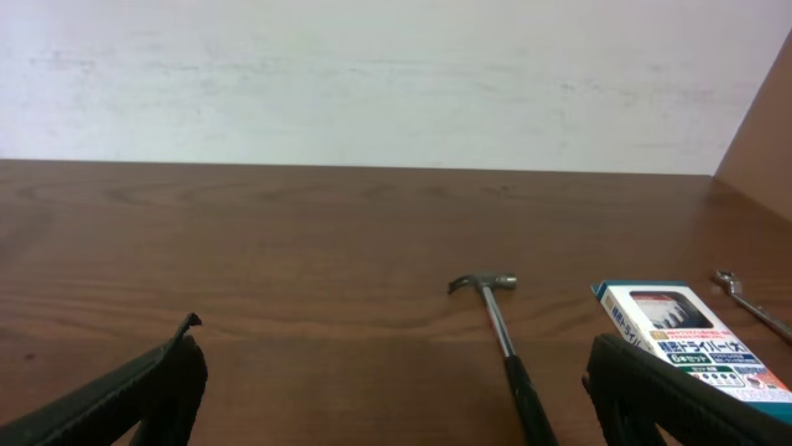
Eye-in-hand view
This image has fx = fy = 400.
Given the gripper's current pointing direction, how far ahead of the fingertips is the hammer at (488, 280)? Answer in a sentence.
Along where the gripper points, the separation between its tips and the hammer at (488, 280) is 247 mm.
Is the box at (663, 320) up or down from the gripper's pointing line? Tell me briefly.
Shift down.
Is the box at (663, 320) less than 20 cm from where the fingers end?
No.
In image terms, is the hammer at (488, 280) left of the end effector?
No.
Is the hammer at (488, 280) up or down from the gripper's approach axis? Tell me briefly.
Move down.
